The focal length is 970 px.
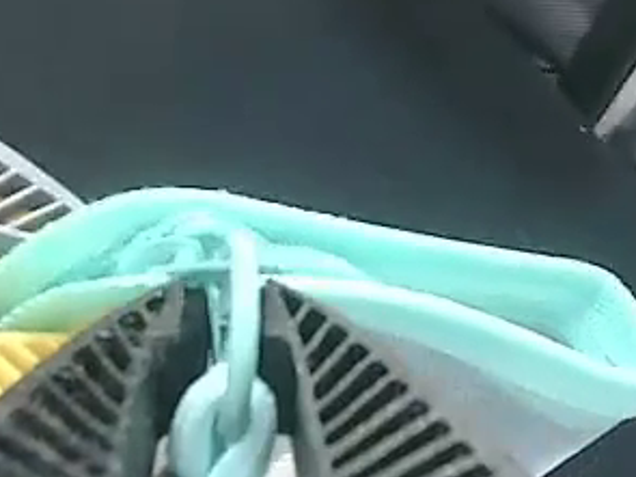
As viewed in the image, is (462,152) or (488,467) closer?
(488,467)

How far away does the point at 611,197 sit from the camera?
0.475 m

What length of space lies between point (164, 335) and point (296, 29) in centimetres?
36.1

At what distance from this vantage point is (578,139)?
1.605 ft

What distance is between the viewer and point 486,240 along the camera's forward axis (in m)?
0.435

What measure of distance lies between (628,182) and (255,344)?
40.1 centimetres

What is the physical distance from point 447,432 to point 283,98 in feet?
1.136

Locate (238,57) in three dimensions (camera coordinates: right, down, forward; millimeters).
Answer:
(-37, -83, 440)

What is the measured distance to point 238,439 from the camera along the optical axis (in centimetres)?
11.8

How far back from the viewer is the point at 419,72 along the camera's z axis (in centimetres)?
47.4

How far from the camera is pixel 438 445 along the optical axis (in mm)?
99

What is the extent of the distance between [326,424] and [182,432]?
19 millimetres

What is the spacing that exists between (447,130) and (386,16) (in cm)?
7.2

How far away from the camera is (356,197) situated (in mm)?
423

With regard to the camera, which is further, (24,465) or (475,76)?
(475,76)

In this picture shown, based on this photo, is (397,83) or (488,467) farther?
(397,83)

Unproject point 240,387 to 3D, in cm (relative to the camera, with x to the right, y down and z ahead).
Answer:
(-0.9, 1.8, 11.8)

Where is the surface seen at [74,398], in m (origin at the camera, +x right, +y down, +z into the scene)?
(-0.026, 0.017, 0.106)

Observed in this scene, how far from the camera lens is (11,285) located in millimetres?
163

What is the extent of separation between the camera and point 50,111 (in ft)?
1.285
